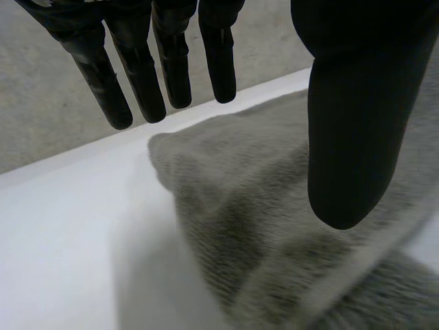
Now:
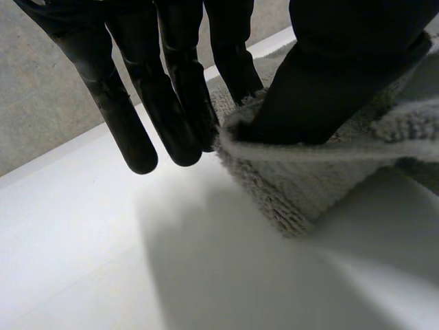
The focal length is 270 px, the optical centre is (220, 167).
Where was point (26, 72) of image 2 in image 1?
[3, 90]
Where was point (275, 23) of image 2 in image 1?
[256, 76]
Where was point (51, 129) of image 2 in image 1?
[19, 148]
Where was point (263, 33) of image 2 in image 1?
[244, 84]
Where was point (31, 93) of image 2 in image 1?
[4, 111]
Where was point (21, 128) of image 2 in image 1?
out of view
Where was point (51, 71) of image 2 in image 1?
[29, 93]
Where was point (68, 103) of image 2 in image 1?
[42, 125]
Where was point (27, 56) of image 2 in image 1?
[7, 75]
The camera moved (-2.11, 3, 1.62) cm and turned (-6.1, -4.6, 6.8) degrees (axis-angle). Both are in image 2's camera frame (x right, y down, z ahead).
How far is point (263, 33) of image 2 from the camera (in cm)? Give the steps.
Same point in image 1: (244, 84)
Lens distortion: small
Without the rotation = (244, 84) rotated by (6.1, 4.6, -6.8) degrees = (255, 47)
Parallax in y = 47 - 33 = 14 px
Pixels from centre = 47 - 167 = -120 px
Depth = (focal length * move down - pixels from centre * move ahead) / parallax = (270 * 3 - (-120) * 1.62) / 14 = (810 - (-194.4)) / 14 = 1004.4 / 14 = 71.7 cm
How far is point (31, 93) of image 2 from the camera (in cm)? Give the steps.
Same point in image 1: (4, 111)
Lens distortion: small
Without the rotation = (4, 111) rotated by (6.1, 4.6, -6.8) degrees = (27, 109)
Parallax in y = 109 - 93 = 16 px
Pixels from centre = 109 - 167 = -58 px
Depth = (focal length * move down - pixels from centre * move ahead) / parallax = (270 * 3 - (-58) * 1.62) / 16 = (810 - (-93.96)) / 16 = 903.96 / 16 = 56.5 cm
